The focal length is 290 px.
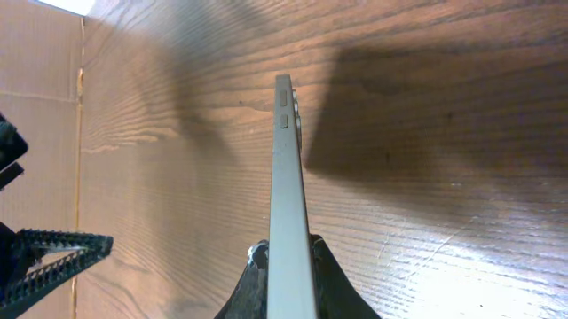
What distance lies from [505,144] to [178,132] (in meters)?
0.312

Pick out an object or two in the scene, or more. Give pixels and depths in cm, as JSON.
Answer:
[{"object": "wooden table", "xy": [444, 222], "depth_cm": 14.5}, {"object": "phone", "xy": [286, 168], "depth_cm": 9.8}]

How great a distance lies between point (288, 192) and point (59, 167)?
76.5cm

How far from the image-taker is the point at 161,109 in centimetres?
38.0

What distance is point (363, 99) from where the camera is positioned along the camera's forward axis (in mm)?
179

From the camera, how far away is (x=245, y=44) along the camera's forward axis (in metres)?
0.261

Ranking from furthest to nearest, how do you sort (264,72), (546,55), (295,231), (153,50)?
(153,50)
(264,72)
(546,55)
(295,231)

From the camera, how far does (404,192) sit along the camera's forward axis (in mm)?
160

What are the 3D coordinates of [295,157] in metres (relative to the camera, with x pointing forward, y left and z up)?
(0.102, -0.005, 0.000)

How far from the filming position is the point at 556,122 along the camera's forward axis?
118 millimetres

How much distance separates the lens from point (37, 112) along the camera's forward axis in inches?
24.87

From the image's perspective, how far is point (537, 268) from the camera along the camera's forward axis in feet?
0.396

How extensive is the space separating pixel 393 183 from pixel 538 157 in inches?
2.52

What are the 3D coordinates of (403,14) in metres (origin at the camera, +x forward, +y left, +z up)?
(0.163, -0.070, 0.082)

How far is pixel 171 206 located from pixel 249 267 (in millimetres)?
304

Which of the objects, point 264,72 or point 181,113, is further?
point 181,113

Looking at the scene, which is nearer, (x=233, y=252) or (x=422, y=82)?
(x=422, y=82)

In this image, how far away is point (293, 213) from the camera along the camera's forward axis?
8.3 cm
